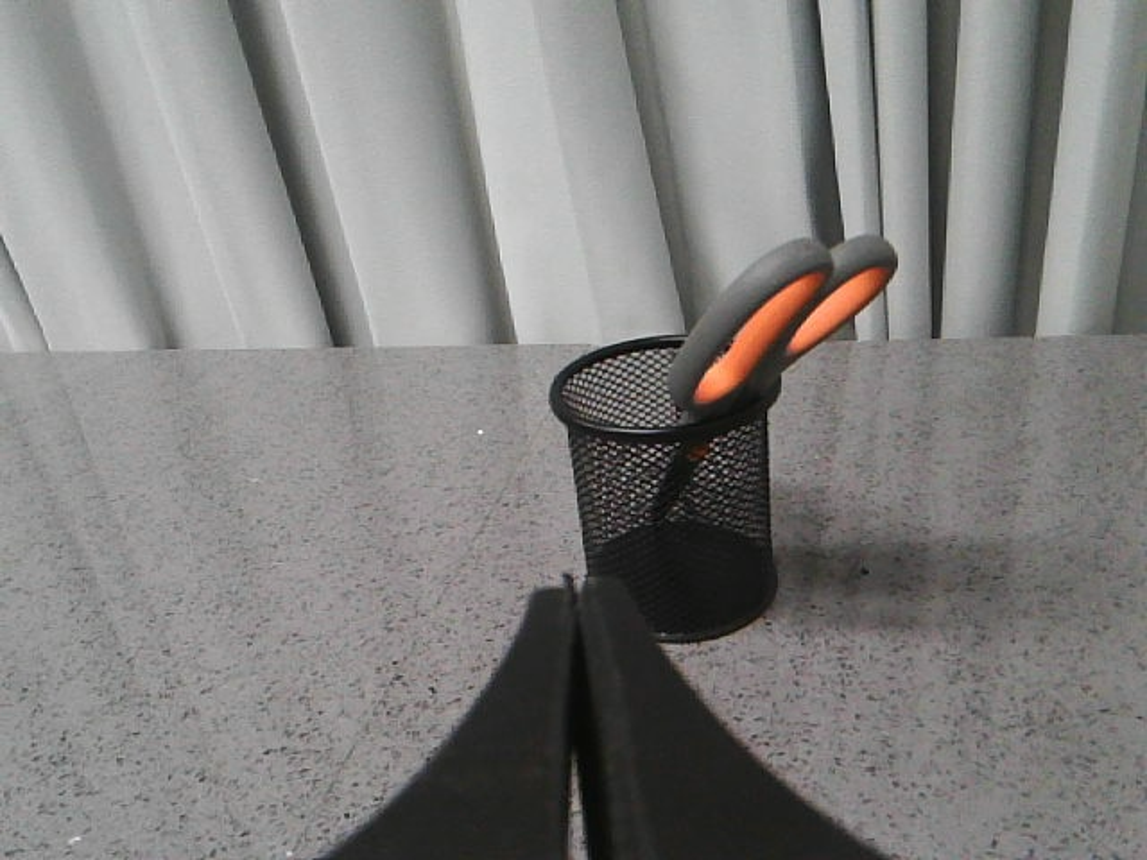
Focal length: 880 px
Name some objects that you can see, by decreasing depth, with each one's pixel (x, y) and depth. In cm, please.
white vertical blind: [190, 172]; 64.5 cm
black mesh pen holder: [674, 509]; 31.7 cm
gray and orange scissors: [802, 292]; 25.3 cm

